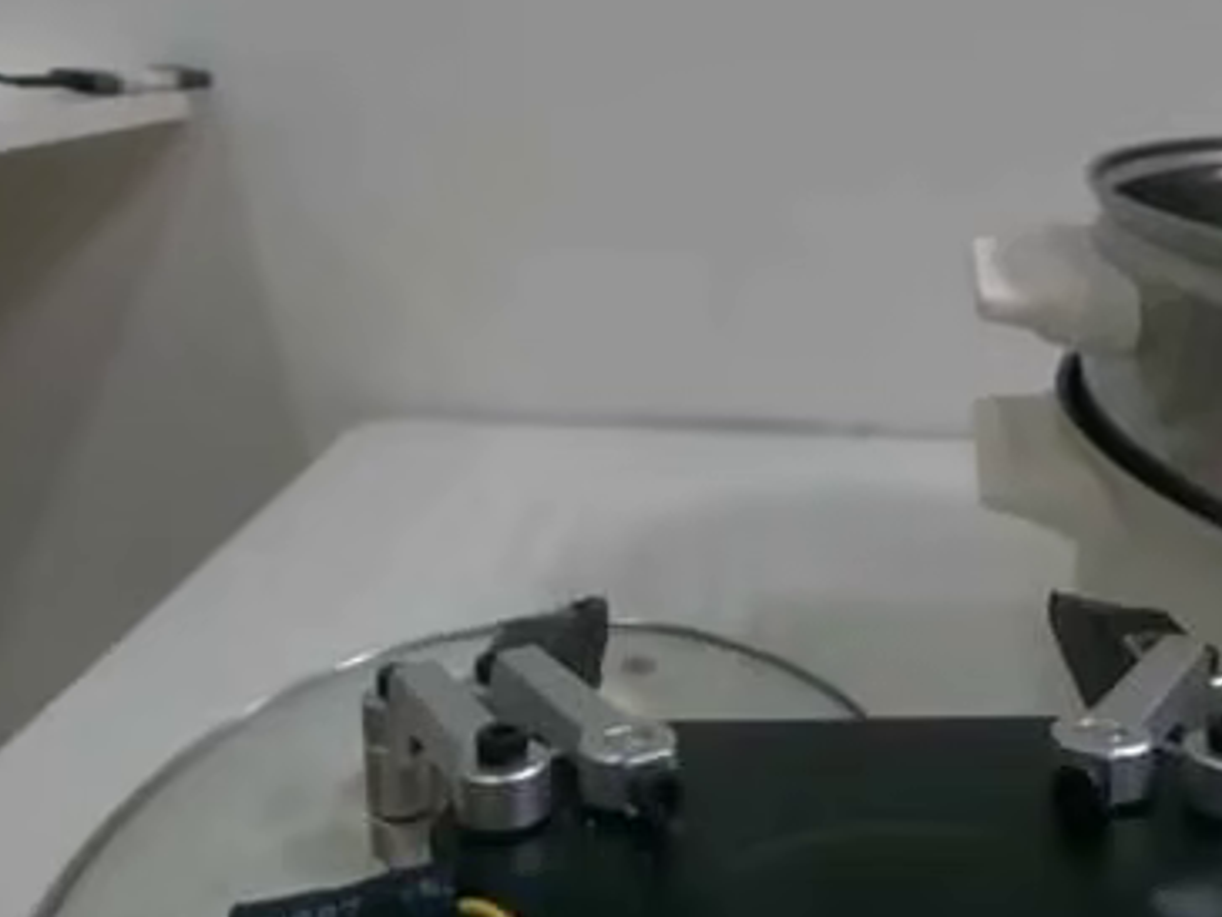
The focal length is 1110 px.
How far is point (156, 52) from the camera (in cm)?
66.8
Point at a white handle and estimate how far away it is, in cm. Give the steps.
Location: (1052, 293)
Edges: (975, 288), (1133, 288)
Size in pixels = 1133 − 975 = 158 px
Physical size ≈ 4.5 cm
Distance = focal length × physical size ÷ size in pixels = 1110 × 4.5 ÷ 158 = 31.6 cm
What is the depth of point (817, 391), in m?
0.714
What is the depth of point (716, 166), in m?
0.671
